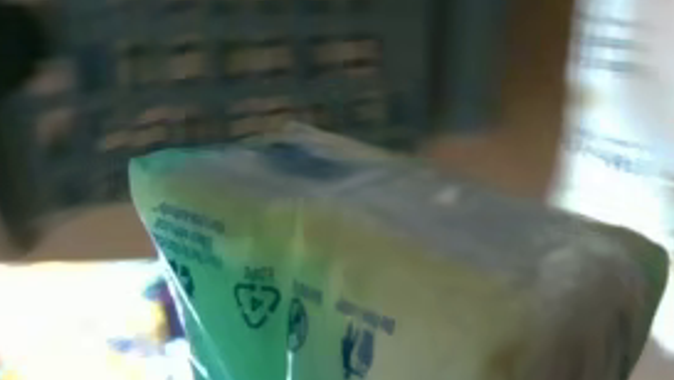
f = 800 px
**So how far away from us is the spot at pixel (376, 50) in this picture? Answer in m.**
roughly 0.451 meters

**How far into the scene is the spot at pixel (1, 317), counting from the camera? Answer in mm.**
roughly 1869 millimeters

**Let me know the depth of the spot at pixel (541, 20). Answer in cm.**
roughly 36.4 centimeters

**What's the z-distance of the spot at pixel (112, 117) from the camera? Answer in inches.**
roughly 17.3 inches

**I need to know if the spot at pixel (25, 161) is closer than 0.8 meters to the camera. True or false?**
true

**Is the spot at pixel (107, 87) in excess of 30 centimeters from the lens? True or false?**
true

